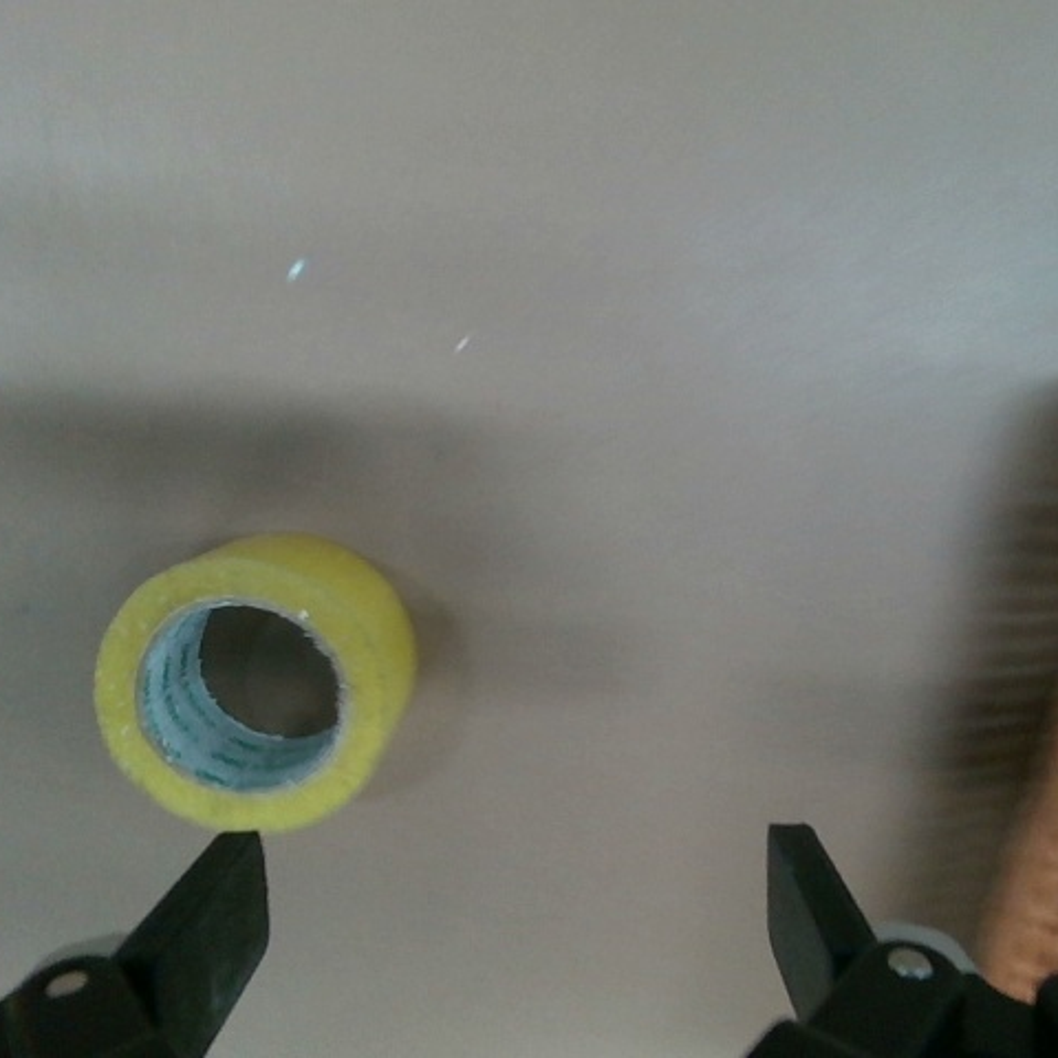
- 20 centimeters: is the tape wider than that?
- no
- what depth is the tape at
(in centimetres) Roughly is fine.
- 32 centimeters
